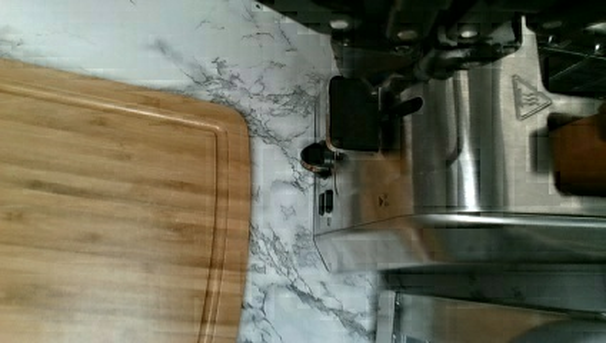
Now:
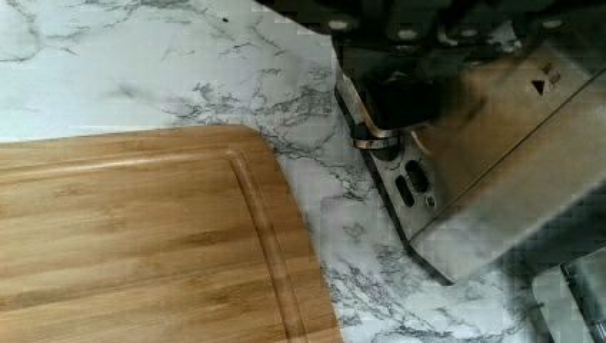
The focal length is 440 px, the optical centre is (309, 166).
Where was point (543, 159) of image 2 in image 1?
[374, 240]
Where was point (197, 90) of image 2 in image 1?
[215, 63]
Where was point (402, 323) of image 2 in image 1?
[292, 282]
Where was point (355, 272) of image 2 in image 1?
[275, 239]
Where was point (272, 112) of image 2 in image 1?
[265, 100]
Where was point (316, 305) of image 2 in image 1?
[236, 254]
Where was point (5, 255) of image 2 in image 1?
[47, 153]
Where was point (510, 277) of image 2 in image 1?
[382, 280]
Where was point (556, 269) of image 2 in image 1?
[392, 293]
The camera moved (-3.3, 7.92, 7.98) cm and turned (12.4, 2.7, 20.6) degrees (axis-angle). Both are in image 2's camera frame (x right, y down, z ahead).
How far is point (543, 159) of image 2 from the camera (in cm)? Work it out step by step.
Same point in image 1: (374, 240)
Lens distortion: small
Without the rotation = (374, 240) rotated by (-12.4, -2.7, -20.6) degrees = (397, 314)
Shift in y = 314 - 159 = 155 px
Pixels from centre = 314 - 166 = 148 px
Depth = (focal length * move down - pixels from centre * move ahead) / shift = (440 * 7.92 - 148 * 7.98) / 155 = (3484.8 - 1181.04) / 155 = 2303.76 / 155 = 14.9 cm
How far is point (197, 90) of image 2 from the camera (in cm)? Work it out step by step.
Same point in image 1: (215, 63)
Lens distortion: small
Without the rotation = (215, 63) rotated by (-12.4, -2.7, -20.6) degrees = (182, 200)
Shift in y = 200 - 90 = 110 px
Pixels from centre = 200 - 166 = 34 px
Depth = (focal length * move down - pixels from centre * move ahead) / shift = (440 * 7.92 - 34 * 7.98) / 110 = (3484.8 - 271.32) / 110 = 3213.48 / 110 = 29.2 cm
